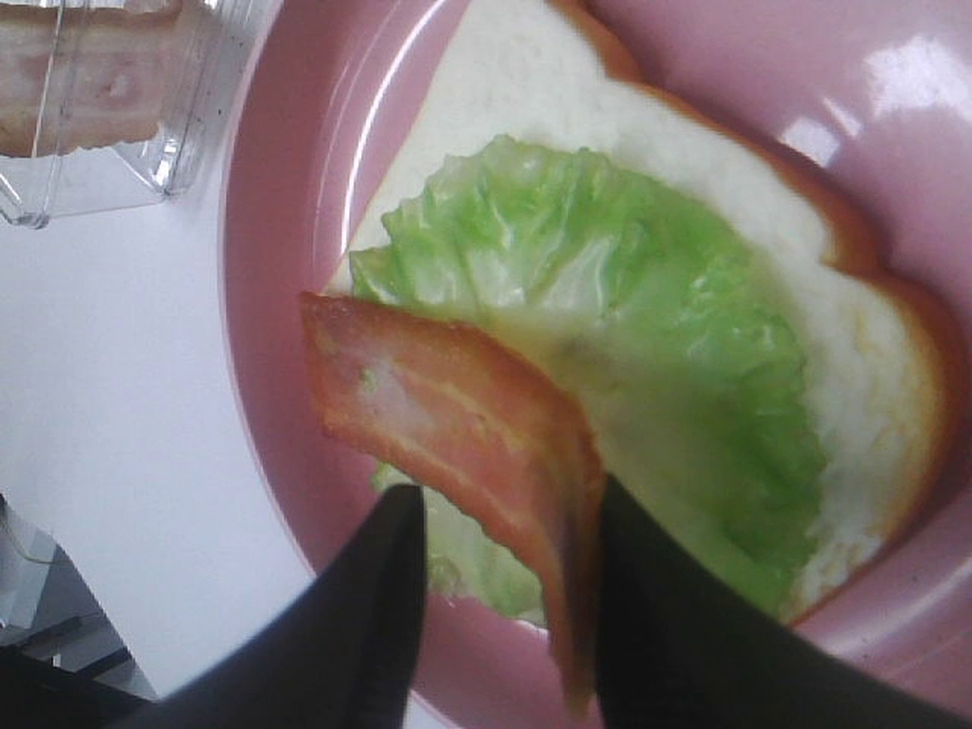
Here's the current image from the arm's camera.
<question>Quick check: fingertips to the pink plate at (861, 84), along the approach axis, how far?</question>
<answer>The pink plate at (861, 84) is 4.2 centimeters ahead.</answer>
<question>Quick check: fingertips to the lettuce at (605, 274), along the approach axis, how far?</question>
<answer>The lettuce at (605, 274) is 3.7 centimeters ahead.</answer>
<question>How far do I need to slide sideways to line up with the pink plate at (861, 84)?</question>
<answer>Approximately 6.8 centimeters right.</answer>
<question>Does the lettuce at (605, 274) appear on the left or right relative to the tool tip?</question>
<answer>Right, I think.</answer>
